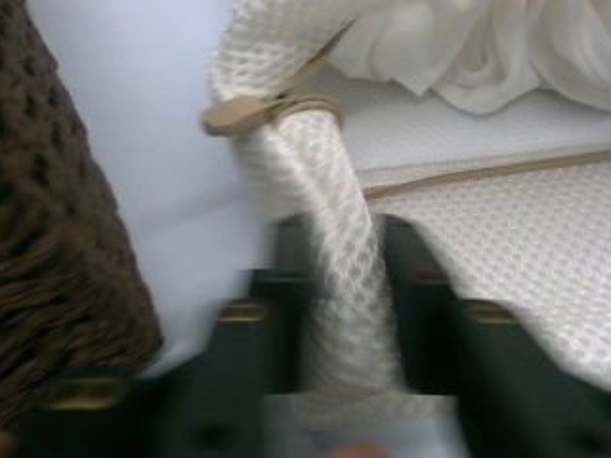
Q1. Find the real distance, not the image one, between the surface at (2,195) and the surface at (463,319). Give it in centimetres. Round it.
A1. Around 7 cm.

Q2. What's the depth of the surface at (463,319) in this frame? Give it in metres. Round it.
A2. Depth: 0.07 m.

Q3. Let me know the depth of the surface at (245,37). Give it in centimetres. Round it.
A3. 10 cm.

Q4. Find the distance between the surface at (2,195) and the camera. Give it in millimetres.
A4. Close to 60 mm.

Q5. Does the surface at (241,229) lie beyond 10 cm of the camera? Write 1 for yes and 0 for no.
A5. 1

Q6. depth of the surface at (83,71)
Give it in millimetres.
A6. That's 190 mm.

